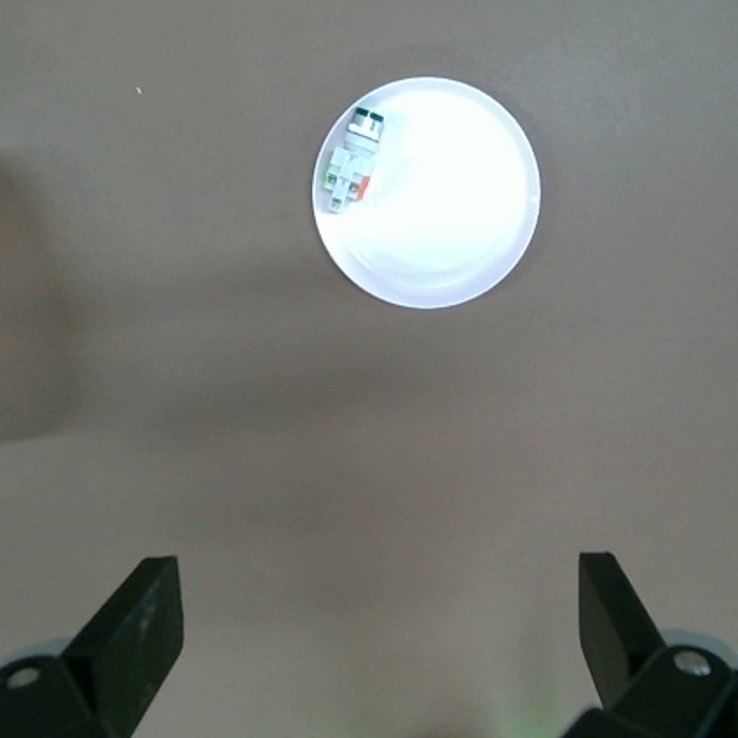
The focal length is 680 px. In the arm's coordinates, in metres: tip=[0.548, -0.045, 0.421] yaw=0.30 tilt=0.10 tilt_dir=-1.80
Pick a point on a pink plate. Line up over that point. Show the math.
Pink plate: at (454, 222)
Where the gripper would land: (432, 291)
Gap right in the image ≈ 0.018 m
Gap up in the image ≈ 0.058 m
Image right, in the arm's axes = (cos(yaw), sin(yaw)) = (cos(0.30), sin(0.30)) = (0.955, 0.296)
Image up, in the arm's axes = (-sin(yaw), cos(yaw)) = (-0.296, 0.955)
Move = gap right * image right + gap up * image up = 0.018 * (0.955, 0.296) + 0.058 * (-0.296, 0.955) = (0.000, 0.061) m
Target = tip + move = (0.548, -0.045) + (0.000, 0.061) = (0.548, 0.016) m
Length of the move = sqrt(0.000^2 + 0.061^2) = 0.061 m
Lined up before the move (within 0.02 m)? 0.061 >= 0.02, so no
